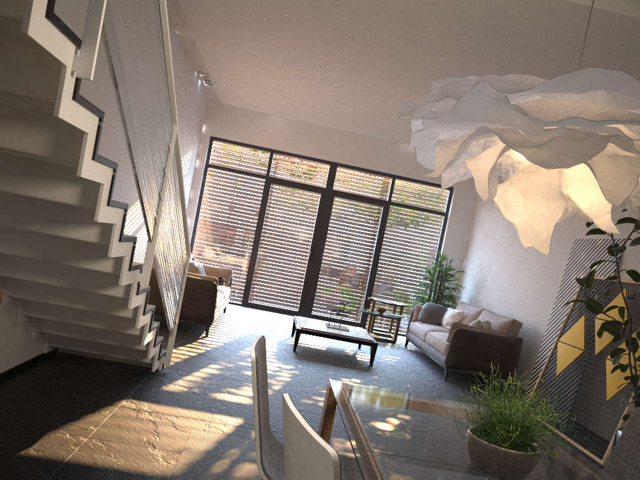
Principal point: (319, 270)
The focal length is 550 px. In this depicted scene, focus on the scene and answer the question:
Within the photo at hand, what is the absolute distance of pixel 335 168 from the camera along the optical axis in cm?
1012

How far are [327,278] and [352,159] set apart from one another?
2232mm

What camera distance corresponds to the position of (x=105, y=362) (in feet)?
15.7

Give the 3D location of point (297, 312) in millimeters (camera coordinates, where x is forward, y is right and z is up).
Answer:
(10213, -409, -770)

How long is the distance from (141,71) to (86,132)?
52 centimetres

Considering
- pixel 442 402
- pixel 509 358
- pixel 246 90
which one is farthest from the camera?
pixel 246 90

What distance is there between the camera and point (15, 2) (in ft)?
5.24

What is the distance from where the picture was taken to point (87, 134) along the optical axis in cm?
215

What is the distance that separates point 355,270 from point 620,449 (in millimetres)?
7993

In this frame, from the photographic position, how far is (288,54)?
20.7ft

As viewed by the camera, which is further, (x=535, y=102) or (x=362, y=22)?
(x=362, y=22)

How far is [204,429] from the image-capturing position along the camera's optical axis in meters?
3.66

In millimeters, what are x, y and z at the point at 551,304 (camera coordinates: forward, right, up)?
(6825, 2856, -422)

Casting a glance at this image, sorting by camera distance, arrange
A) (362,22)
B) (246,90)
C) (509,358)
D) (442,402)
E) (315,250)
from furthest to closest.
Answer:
(315,250), (246,90), (509,358), (362,22), (442,402)

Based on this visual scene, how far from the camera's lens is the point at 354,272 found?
1032cm

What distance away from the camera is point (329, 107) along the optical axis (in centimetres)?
833

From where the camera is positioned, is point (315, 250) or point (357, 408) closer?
point (357, 408)

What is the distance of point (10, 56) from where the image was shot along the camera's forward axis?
188 cm

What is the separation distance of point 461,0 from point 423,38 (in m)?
0.87

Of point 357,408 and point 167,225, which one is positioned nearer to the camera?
point 357,408

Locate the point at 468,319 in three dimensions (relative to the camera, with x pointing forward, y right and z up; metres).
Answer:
(8.23, 2.21, -0.72)

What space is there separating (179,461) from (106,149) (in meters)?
3.15

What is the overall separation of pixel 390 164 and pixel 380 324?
298 centimetres
